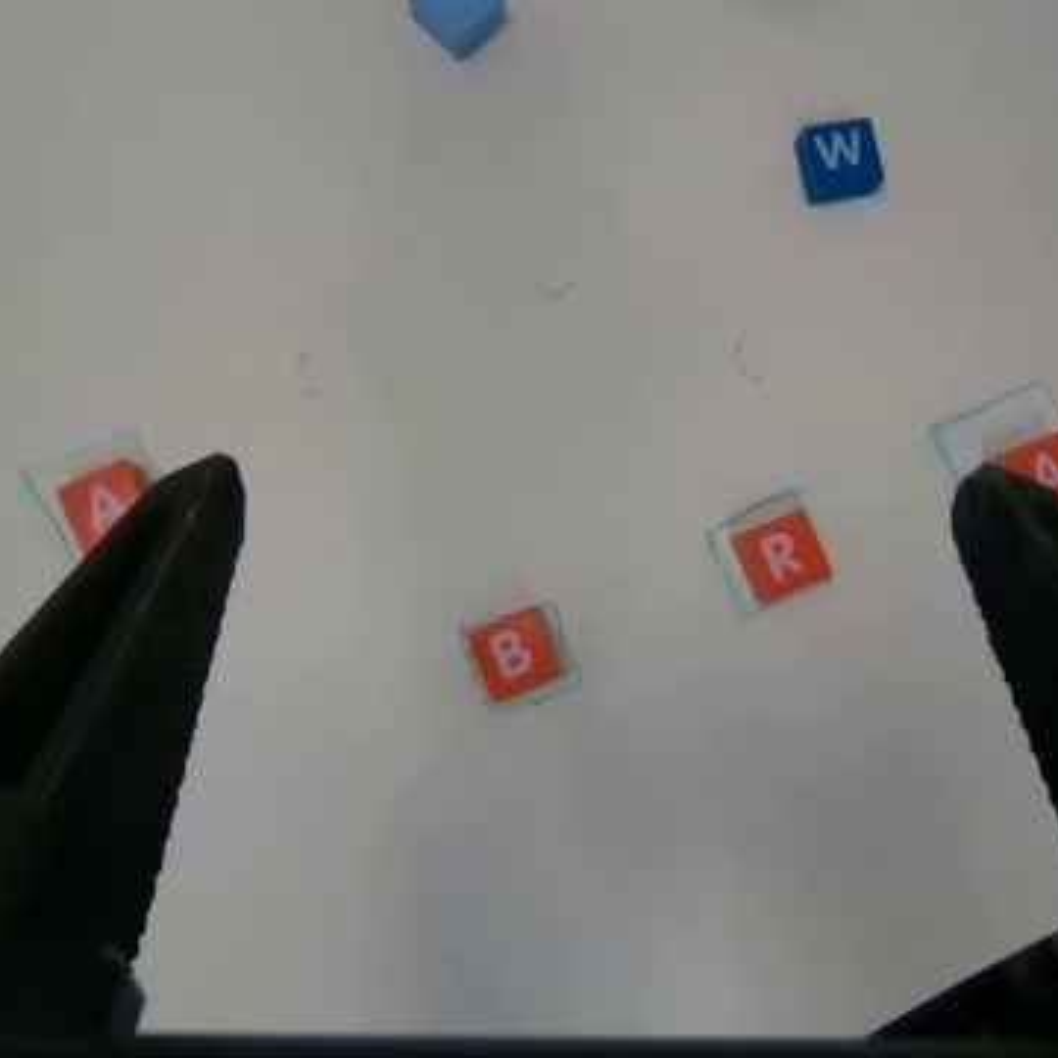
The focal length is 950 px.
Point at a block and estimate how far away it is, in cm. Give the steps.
Pixel: (839, 151)
Opposite edges: (800, 168), (877, 152)
Apparent size = sqrt((877 - 800)^2 + (168 - 152)^2) = 79 px
Physical size ≈ 3.4 cm
Distance from the camera = focal length * physical size / apparent size = 950 * 3.4 / 79 = 40.9 cm
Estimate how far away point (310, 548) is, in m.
0.387
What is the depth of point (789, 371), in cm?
40.4
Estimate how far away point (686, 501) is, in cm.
39.6
